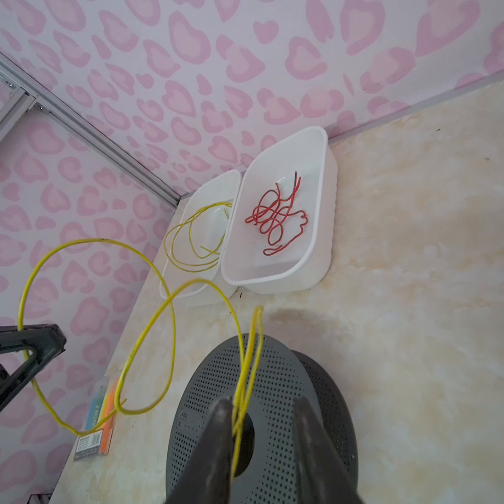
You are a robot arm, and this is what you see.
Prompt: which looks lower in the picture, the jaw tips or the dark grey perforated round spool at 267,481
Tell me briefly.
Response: The dark grey perforated round spool at 267,481 is lower in the picture.

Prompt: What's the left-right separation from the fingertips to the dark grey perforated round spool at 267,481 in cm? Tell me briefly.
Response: Should be 0.7 centimetres right.

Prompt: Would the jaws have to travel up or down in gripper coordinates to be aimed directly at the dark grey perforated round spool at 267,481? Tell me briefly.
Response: You'd move down.

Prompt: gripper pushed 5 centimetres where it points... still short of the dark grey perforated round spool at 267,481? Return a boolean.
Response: True

